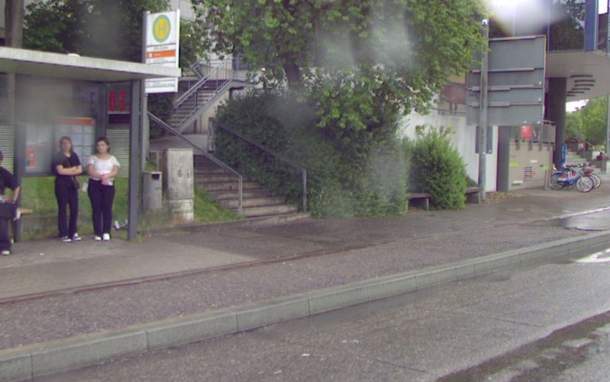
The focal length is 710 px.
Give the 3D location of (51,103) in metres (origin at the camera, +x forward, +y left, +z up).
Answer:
(10.19, 3.76, 1.24)

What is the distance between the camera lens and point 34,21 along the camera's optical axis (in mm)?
18045

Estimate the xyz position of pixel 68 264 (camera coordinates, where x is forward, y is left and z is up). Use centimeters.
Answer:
(846, 289, -86)

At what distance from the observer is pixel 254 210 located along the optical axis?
46.0 ft

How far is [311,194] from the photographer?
603 inches

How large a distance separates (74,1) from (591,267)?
51.4 ft

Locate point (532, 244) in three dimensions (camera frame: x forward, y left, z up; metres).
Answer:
(11.61, -3.50, -0.79)

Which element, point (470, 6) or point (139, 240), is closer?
point (139, 240)

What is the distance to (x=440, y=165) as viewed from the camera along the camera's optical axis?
796 inches

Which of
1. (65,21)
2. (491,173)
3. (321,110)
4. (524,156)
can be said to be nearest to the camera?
(321,110)

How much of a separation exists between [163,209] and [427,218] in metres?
6.61

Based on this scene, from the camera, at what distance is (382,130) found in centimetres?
1702

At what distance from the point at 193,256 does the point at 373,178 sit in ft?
26.4

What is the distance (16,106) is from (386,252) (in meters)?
5.67

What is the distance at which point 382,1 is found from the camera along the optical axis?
13332 millimetres

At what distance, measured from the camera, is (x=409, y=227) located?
1428 centimetres

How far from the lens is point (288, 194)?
15.6 metres

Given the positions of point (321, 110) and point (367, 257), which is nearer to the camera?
point (367, 257)

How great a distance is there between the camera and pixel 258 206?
14.1 meters

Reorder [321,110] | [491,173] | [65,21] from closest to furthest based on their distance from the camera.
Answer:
1. [321,110]
2. [65,21]
3. [491,173]

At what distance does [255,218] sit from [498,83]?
1370cm

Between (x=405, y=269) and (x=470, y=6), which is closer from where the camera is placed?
(x=405, y=269)

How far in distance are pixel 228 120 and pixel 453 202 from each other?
7242 mm
